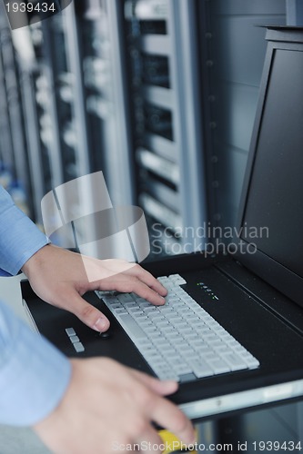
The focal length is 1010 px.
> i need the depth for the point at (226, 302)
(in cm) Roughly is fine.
139 cm
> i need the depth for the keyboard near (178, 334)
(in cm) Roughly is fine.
128 cm
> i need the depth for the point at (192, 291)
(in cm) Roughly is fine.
143 cm
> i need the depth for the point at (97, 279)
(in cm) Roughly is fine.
141 cm
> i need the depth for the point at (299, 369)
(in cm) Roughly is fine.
118 cm
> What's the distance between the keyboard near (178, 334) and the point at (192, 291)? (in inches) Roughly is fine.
6 in
